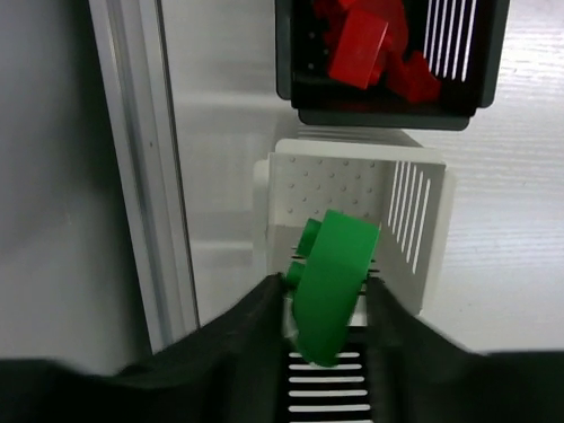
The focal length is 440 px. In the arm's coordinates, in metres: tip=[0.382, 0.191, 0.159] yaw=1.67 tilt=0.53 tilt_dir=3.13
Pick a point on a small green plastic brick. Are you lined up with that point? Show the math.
Small green plastic brick: at (336, 246)
Where the gripper would land: (322, 285)
Offset right in the image ≈ 0.005 m
Offset up in the image ≈ 0.015 m
Image right, in the arm's axes = (cos(yaw), sin(yaw)) = (cos(1.67), sin(1.67)) = (-0.099, 0.995)
Image up, in the arm's axes = (-sin(yaw), cos(yaw)) = (-0.995, -0.099)
Move = offset right × image right + offset up × image up = 0.005 × (-0.099, 0.995) + 0.015 × (-0.995, -0.099) = (-0.015, 0.003) m
Goal = tip + move = (0.382, 0.191) + (-0.015, 0.003) = (0.367, 0.194) m
Length of the move = √((-0.015)² + 0.003²) = 0.015 m
Lined up (within 0.02 m)? 0.015 < 0.02, so yes
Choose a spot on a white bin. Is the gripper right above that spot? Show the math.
White bin: at (375, 176)
Where the gripper would land: (322, 285)
Offset right in the image ≈ 0.039 m
Offset up in the image ≈ 0.003 m
Image right, in the arm's axes = (cos(yaw), sin(yaw)) = (cos(1.67), sin(1.67)) = (-0.099, 0.995)
Image up, in the arm's axes = (-sin(yaw), cos(yaw)) = (-0.995, -0.099)
Move = offset right × image right + offset up × image up = 0.039 × (-0.099, 0.995) + 0.003 × (-0.995, -0.099) = (-0.007, 0.039) m
Goal = tip + move = (0.382, 0.191) + (-0.007, 0.039) = (0.375, 0.230) m
Length of the move = √((-0.007)² + 0.039²) = 0.040 m
Lined up (within 0.02 m)? 0.040 ≥ 0.02, so no
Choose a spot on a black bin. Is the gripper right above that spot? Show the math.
Black bin: at (457, 18)
Where the gripper would land: (322, 285)
Offset right in the image ≈ 0.064 m
Offset up in the image ≈ 0.090 m
Image right, in the arm's axes = (cos(yaw), sin(yaw)) = (cos(1.67), sin(1.67)) = (-0.099, 0.995)
Image up, in the arm's axes = (-sin(yaw), cos(yaw)) = (-0.995, -0.099)
Move = offset right × image right + offset up × image up = 0.064 × (-0.099, 0.995) + 0.090 × (-0.995, -0.099) = (-0.096, 0.055) m
Goal = tip + move = (0.382, 0.191) + (-0.096, 0.055) = (0.286, 0.246) m
Length of the move = √((-0.096)² + 0.055²) = 0.111 m
Lined up (within 0.02 m)? 0.111 ≥ 0.02, so no
